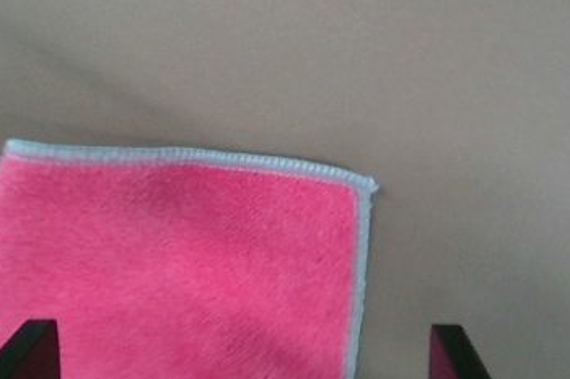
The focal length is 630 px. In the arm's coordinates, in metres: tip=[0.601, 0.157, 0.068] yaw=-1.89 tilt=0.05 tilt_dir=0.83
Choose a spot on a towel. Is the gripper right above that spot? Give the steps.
Towel: pixel (175, 314)
Spot straight below the gripper: (268, 254)
Gap right in the picture ≈ -0.034 m
Gap up in the picture ≈ -0.022 m
Picture right, in the arm's axes = (cos(yaw), sin(yaw)) = (cos(-1.89), sin(-1.89)) = (-0.314, -0.949)
Picture up, in the arm's axes = (-sin(yaw), cos(yaw)) = (0.949, -0.314)
Move = gap right × picture right + gap up × picture up = -0.034 × (-0.314, -0.949) + (-0.022) × (0.949, -0.314) = (-0.010, 0.039) m
New position = tip + move = (0.601, 0.157) + (-0.010, 0.039) = (0.591, 0.196) m
Distance to move = √((-0.010)² + 0.039²) = 0.040 m
Lined up (within 0.02 m)? 0.040 ≥ 0.02, so no
